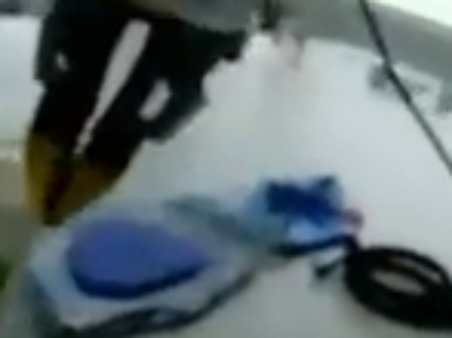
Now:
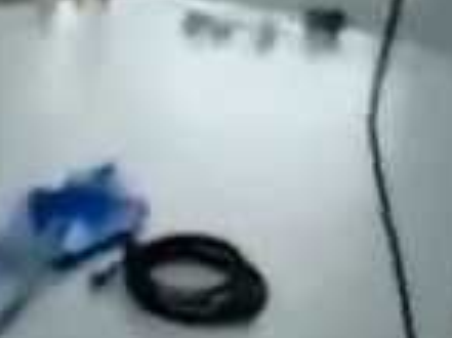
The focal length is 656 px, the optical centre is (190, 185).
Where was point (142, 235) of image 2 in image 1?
[361, 241]
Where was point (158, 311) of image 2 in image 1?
[373, 307]
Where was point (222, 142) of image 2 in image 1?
[416, 183]
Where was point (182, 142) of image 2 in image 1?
[381, 176]
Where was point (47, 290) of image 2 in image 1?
[273, 270]
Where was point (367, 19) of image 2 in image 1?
out of view
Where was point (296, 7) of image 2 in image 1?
out of view
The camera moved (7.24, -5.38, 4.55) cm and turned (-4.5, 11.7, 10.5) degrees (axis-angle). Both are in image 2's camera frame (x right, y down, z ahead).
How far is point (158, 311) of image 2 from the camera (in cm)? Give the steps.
In image 1: (373, 307)
Lens distortion: too large to triangulate
Estimated depth ~ 45.6 cm
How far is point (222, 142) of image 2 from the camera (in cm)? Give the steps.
In image 1: (416, 183)
Lens distortion: too large to triangulate
Estimated depth ~ 81.2 cm
